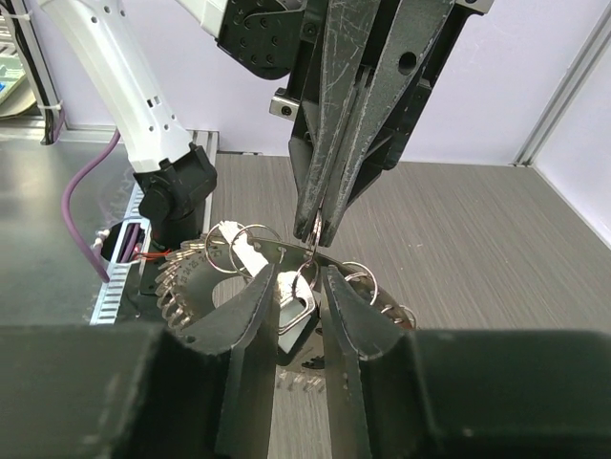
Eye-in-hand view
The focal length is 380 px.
the larger silver key camera depth: 14.6 centimeters
